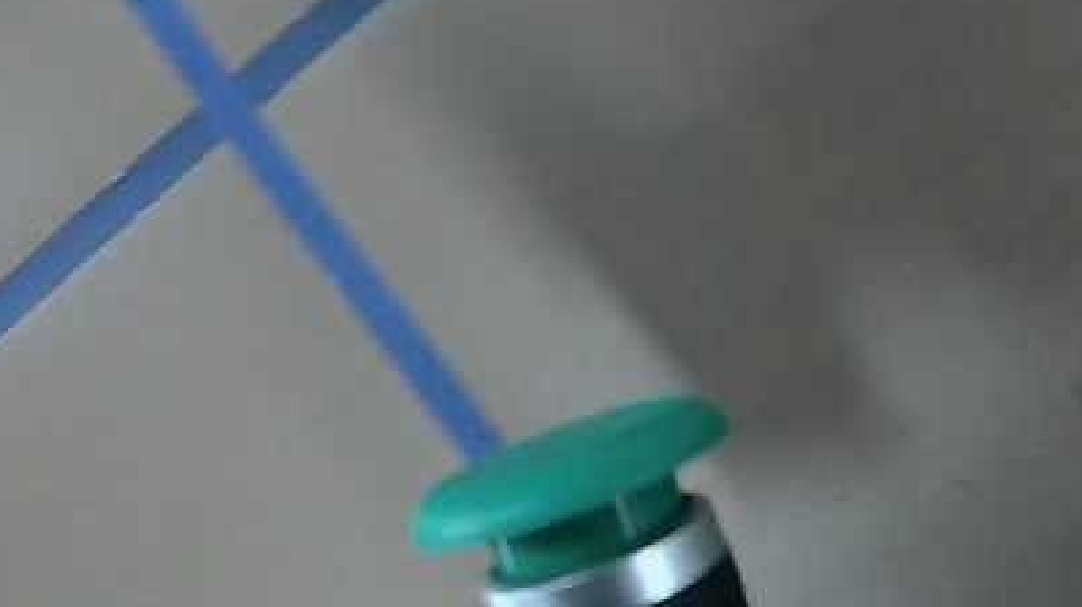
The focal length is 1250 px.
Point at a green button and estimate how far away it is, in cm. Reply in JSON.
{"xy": [581, 491], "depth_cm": 15.4}
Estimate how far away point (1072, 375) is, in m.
0.259
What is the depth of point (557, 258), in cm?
27.7
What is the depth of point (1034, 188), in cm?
25.7
